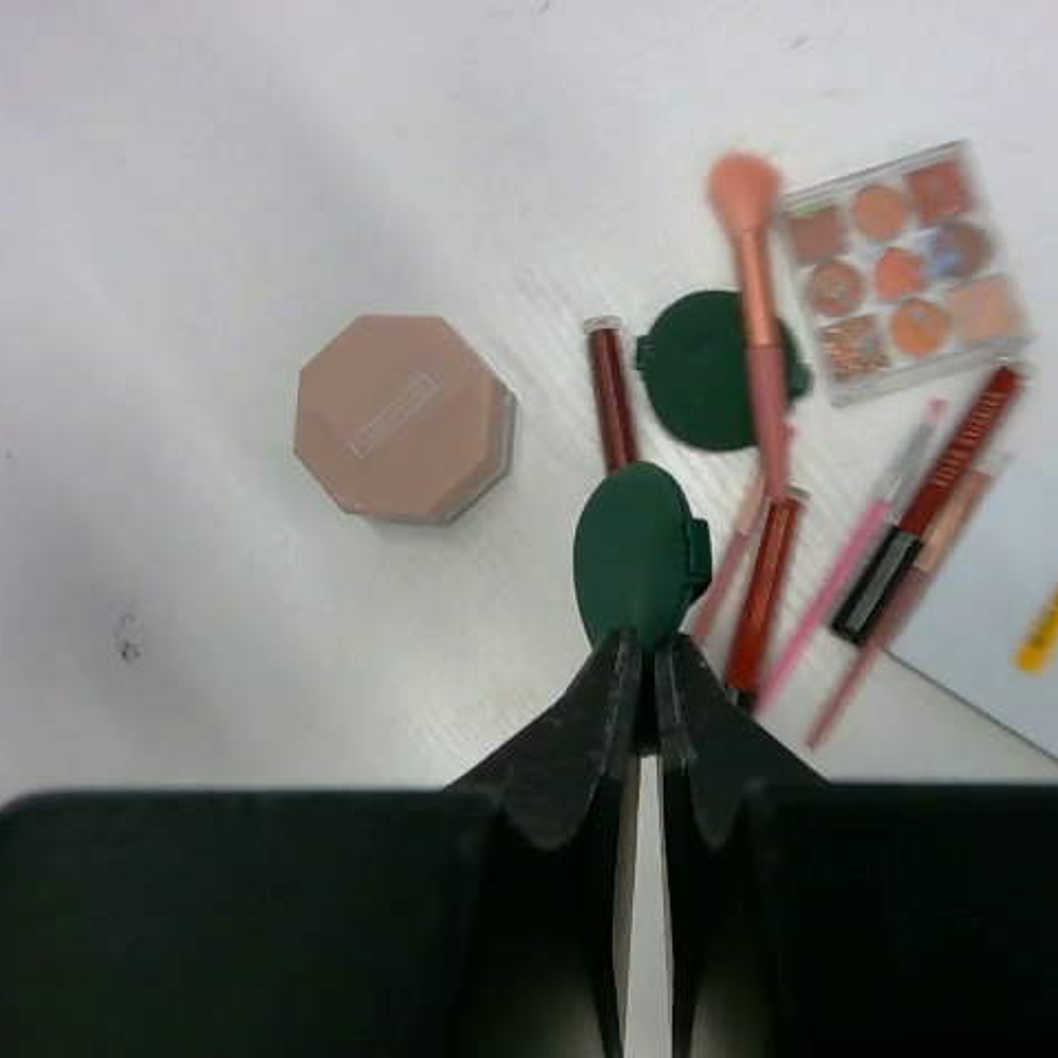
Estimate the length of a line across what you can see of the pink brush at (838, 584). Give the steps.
Real size ~ 11.3 cm
Edges: (768, 706), (945, 401)
Apparent size = sqrt((945 - 768)**2 + (706 - 401)**2) = 353 px
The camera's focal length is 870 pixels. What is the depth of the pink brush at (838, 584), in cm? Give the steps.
Distance = focal length * real size / apparent size = 870 * 11.3 / 353 = 27.8 cm
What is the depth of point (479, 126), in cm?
29.9
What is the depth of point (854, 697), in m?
0.28
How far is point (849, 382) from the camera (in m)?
0.28
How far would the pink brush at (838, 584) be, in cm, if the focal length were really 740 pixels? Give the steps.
Distance = focal length * real size / apparent size = 740 * 11.3 / 353 = 23.7 cm
